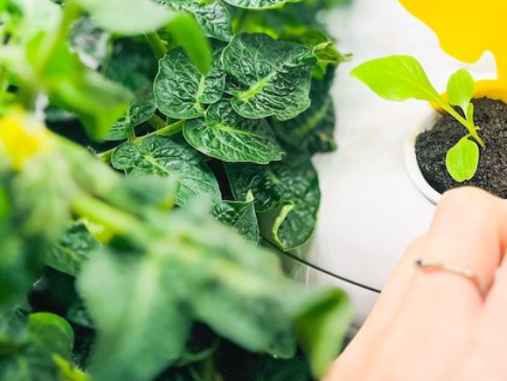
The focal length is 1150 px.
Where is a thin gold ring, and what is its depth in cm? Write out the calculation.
Location: (457, 271)
Endpoints: (414, 260), (492, 286)
Size in the image = sqrt((492 - 414)^2 + (286 - 260)^2) = 82 px
Physical size ≈ 2.1 cm
Depth = focal length * physical size / size in the image = 1150 * 2.1 / 82 = 29.5 cm
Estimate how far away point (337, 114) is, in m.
0.388
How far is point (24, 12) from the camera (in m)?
0.272
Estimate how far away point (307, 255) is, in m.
0.360
